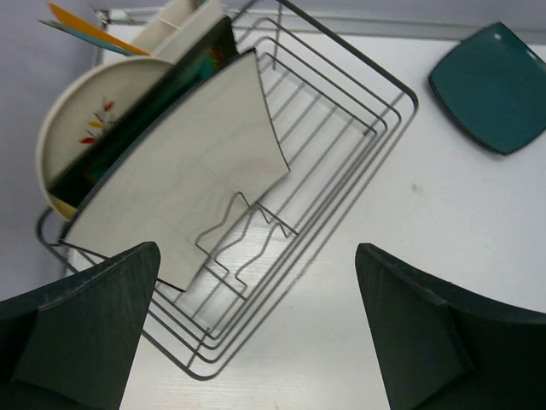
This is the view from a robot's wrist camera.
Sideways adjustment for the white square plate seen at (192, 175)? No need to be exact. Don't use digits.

three inches left

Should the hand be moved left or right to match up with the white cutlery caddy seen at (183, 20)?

left

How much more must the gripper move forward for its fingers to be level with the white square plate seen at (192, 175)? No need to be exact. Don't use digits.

five inches

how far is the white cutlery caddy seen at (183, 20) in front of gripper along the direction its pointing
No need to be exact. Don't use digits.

thirteen inches

